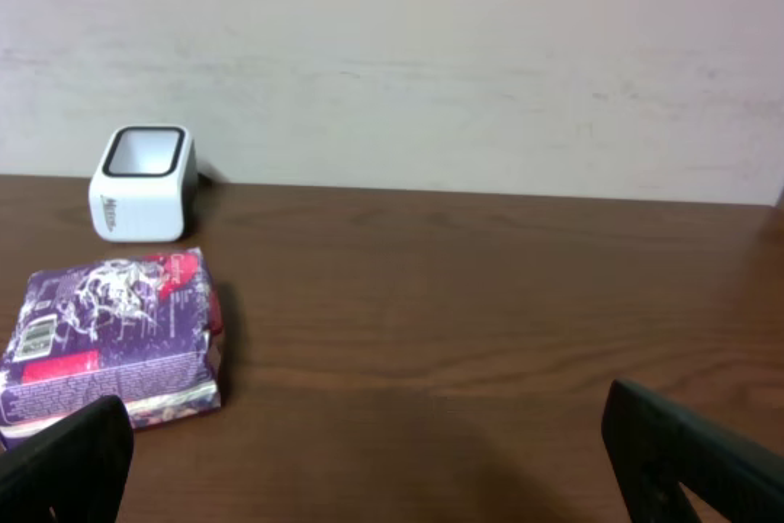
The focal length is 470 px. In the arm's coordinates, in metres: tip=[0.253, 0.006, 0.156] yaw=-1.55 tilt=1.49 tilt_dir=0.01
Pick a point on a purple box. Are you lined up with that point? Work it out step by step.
Purple box: at (119, 327)
Spot straight below the gripper: below the image
Error right in the image ≈ -0.136 m
Error up in the image ≈ 0.155 m
Image right, in the arm's axes = (cos(yaw), sin(yaw)) = (cos(-1.55), sin(-1.55)) = (0.021, -1.000)
Image up, in the arm's axes = (-sin(yaw), cos(yaw)) = (1.000, 0.021)
Move = error right × image right + error up × image up = -0.136 × (0.021, -1.000) + 0.155 × (1.000, 0.021) = (0.152, 0.139) m
Target = tip + move = (0.253, 0.006) + (0.152, 0.139) = (0.405, 0.145) m
Distance to move = √(0.152² + 0.139²) = 0.206 m
Lined up (within 0.02 m)? 0.206 ≥ 0.02, so no
